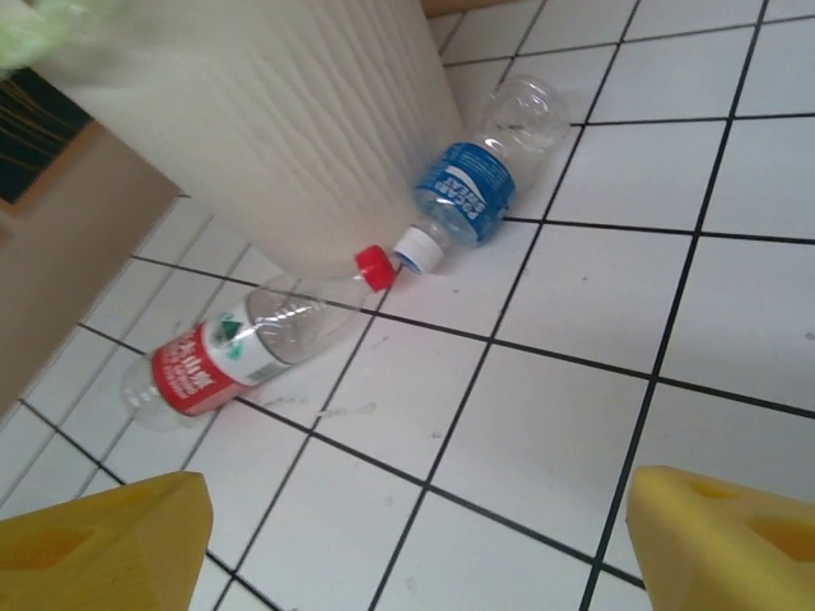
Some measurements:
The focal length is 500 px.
object width the bottle at (289, 318) (m): 0.06
the bottle at (289, 318) len (m): 0.22
camera range to the bottle at (289, 318) (m): 0.37
